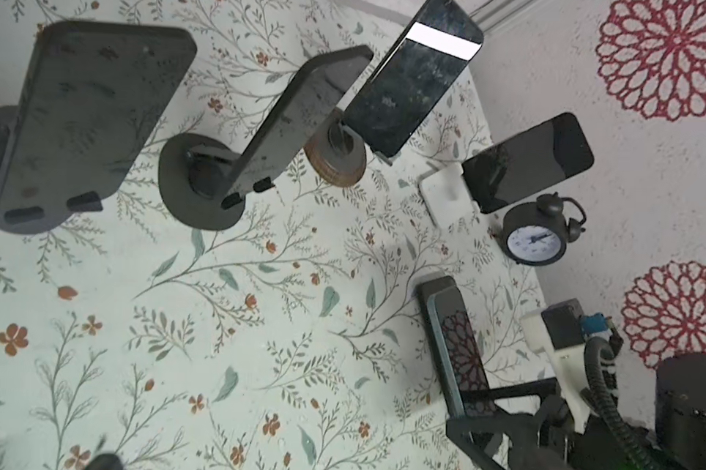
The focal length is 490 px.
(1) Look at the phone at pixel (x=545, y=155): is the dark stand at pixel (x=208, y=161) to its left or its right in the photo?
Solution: left
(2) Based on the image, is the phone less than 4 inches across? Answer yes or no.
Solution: yes
